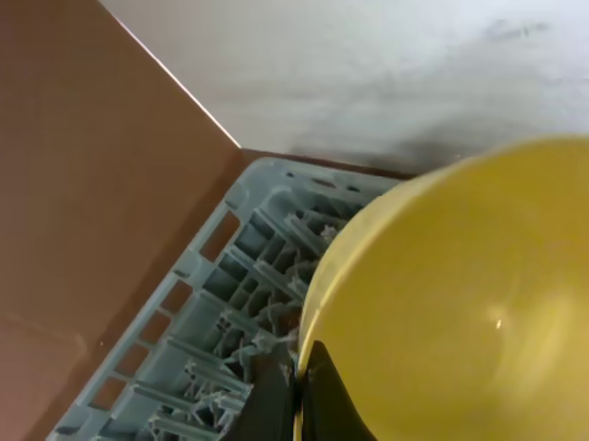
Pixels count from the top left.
| the rack near <216, 331> camera depth | 47.0 cm |
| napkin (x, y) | not found |
| far object point <500, 349> vs point <1, 130> | point <1, 130> |
| depth at point <173, 243> | 67.8 cm |
